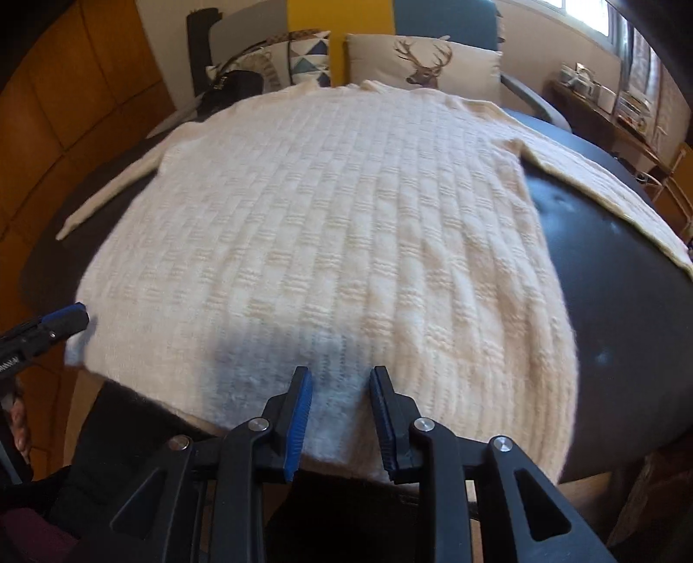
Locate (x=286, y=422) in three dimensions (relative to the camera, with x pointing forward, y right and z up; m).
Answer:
(0.079, -0.017, -0.039)

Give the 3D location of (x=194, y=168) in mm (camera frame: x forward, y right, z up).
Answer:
(242, -164, 151)

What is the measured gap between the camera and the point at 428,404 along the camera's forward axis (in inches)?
4.36

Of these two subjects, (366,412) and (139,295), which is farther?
(139,295)

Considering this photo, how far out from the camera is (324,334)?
134mm

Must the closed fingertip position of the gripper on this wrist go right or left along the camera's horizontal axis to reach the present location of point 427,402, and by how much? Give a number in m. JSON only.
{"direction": "right", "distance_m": 0.039}

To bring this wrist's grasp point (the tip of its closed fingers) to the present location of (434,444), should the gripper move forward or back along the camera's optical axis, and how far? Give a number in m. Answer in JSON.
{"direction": "back", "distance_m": 0.064}

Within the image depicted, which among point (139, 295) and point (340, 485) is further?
point (139, 295)

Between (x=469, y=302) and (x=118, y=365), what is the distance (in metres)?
0.232

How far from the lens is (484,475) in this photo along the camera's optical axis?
0.059 meters

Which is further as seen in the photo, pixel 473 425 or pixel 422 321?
pixel 422 321

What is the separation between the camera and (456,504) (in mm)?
44

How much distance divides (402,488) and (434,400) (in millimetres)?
46

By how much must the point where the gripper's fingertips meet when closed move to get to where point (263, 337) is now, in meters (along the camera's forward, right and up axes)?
(0.008, -0.042, 0.017)

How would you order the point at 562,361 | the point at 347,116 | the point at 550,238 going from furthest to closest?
the point at 347,116, the point at 550,238, the point at 562,361

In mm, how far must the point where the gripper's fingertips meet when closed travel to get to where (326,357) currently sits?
12

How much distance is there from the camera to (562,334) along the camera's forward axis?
0.111m

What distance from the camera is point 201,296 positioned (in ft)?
0.499

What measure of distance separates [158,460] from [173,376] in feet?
0.290

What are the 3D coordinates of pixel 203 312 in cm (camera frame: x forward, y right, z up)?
(14.7, -8.2, -0.7)

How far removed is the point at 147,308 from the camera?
0.501 feet

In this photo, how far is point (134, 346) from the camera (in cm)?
14.0

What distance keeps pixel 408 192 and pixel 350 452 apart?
166mm

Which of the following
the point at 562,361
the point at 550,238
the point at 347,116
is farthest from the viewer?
the point at 347,116

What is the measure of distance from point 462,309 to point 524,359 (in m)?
0.045

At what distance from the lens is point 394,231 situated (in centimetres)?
15.8

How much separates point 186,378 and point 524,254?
0.732 feet
